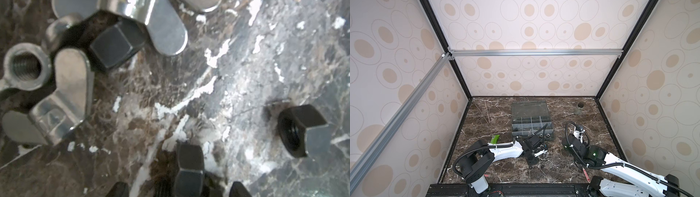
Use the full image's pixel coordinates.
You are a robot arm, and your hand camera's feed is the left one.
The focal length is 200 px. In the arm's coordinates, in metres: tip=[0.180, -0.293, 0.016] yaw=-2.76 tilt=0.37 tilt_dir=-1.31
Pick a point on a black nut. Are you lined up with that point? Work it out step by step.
Black nut: at (297, 128)
Spot straight below the gripper: (176, 184)
Error right in the image ≈ 0.053 m
Error up in the image ≈ 0.032 m
Image right, in the arm's axes = (cos(yaw), sin(yaw)) = (cos(-2.76), sin(-2.76)) = (-0.928, -0.372)
Image up, in the arm's axes = (-sin(yaw), cos(yaw)) = (0.372, -0.928)
Move = error right × image right + error up × image up = 0.053 × (-0.928, -0.372) + 0.032 × (0.372, -0.928) = (-0.037, -0.049) m
Target = tip + move = (0.180, -0.293) + (-0.037, -0.049) = (0.143, -0.342) m
Length of the move = √((-0.037)² + (-0.049)²) = 0.061 m
Lined up (within 0.02 m)? 0.061 ≥ 0.02, so no
